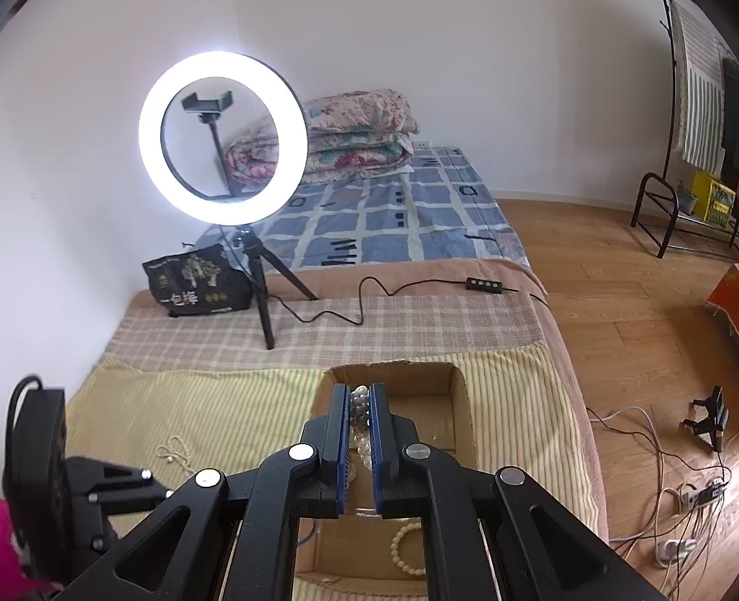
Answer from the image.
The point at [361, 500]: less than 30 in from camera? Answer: yes
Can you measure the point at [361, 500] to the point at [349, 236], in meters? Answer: 0.62 m
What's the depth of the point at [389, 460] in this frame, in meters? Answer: 0.07 m
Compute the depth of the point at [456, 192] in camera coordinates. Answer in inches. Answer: 37 in
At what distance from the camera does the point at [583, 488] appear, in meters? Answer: 0.25 m
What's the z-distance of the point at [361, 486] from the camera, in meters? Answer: 0.30 m
